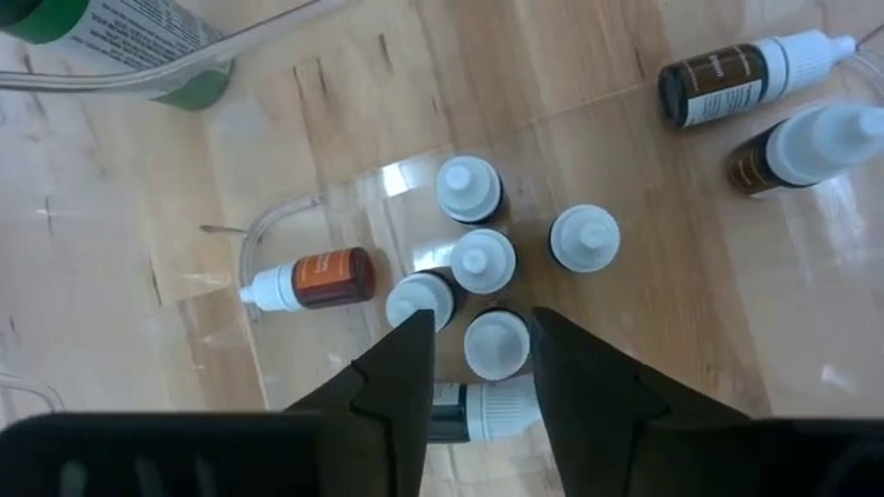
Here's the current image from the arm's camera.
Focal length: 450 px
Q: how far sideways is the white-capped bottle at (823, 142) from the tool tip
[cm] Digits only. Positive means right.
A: 8.1
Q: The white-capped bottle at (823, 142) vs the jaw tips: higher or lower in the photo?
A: higher
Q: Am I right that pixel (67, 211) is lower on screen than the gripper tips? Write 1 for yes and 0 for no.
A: 0
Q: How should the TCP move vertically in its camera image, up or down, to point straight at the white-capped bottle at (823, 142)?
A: up
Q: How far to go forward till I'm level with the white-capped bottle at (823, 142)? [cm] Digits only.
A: 1.3
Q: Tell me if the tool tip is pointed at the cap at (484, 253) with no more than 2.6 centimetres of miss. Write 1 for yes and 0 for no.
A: 1
